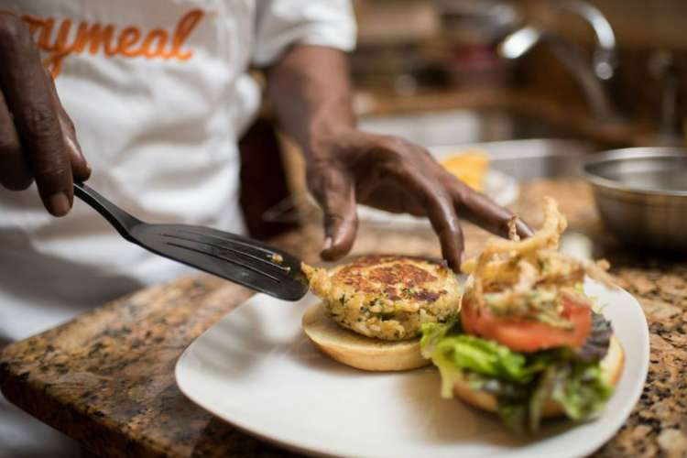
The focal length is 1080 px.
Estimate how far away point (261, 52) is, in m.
1.080
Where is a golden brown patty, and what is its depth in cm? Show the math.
Location: (387, 295)
Edges: (312, 289), (459, 299)
Span in the image = sqrt((459 - 312)^2 + (299 - 289)^2) = 147 px
True span: about 9.7 cm
Depth = focal length * true span / span in the image = 1080 * 9.7 / 147 = 71.3 cm
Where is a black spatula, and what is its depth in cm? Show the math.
Location: (208, 250)
Edges: (74, 193), (307, 287)
Span in the image = sqrt((307 - 74)^2 + (287 - 193)^2) = 251 px
True span: about 16.4 cm
Depth = focal length * true span / span in the image = 1080 * 16.4 / 251 = 70.6 cm
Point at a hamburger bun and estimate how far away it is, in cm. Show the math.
Location: (550, 405)
Edges: (461, 399), (624, 365)
Span in the image = sqrt((624 - 461)^2 + (399 - 365)^2) = 167 px
True span: about 9.7 cm
Depth = focal length * true span / span in the image = 1080 * 9.7 / 167 = 62.7 cm
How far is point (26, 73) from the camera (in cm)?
66.2
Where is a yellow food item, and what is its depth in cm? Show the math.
Location: (469, 168)
Edges: (445, 158), (485, 175)
Span in the image = sqrt((485 - 445)^2 + (175 - 158)^2) = 43 px
True span: about 4.2 cm
Depth = focal length * true span / span in the image = 1080 * 4.2 / 43 = 105.5 cm
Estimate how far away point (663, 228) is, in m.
0.839
